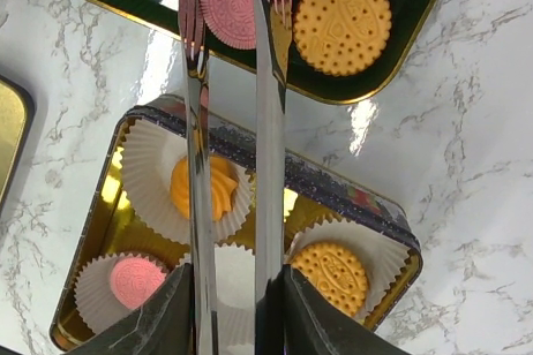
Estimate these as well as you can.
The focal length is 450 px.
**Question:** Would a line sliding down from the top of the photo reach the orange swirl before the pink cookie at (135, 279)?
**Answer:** Yes.

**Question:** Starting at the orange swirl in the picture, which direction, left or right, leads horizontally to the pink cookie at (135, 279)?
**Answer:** Left.

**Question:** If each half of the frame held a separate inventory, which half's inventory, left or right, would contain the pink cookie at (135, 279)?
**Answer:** Left.

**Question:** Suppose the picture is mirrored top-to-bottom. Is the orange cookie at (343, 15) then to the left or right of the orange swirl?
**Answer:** Right.

